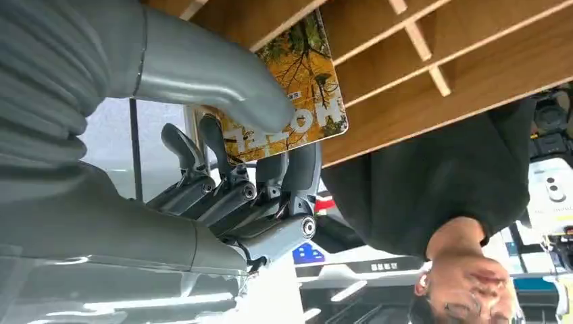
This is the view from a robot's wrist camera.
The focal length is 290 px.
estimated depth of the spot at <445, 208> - 647 mm
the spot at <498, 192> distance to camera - 641 mm
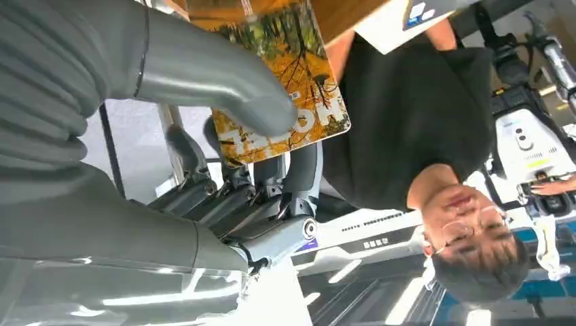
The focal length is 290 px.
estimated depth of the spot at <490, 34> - 1825 mm
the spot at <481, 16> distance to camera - 1902 mm
